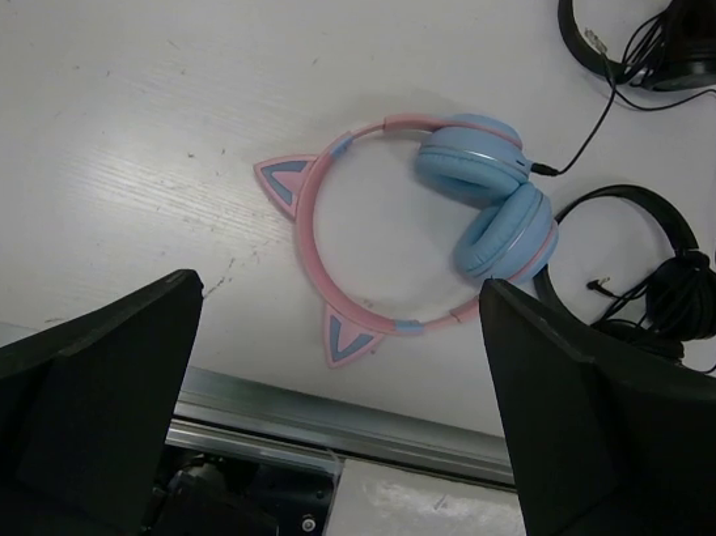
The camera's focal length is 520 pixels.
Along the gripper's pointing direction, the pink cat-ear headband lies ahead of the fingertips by 20 cm.
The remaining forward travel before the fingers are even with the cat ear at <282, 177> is 20 cm.
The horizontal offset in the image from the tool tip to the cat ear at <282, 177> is 6 cm left.
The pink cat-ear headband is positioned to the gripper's right.
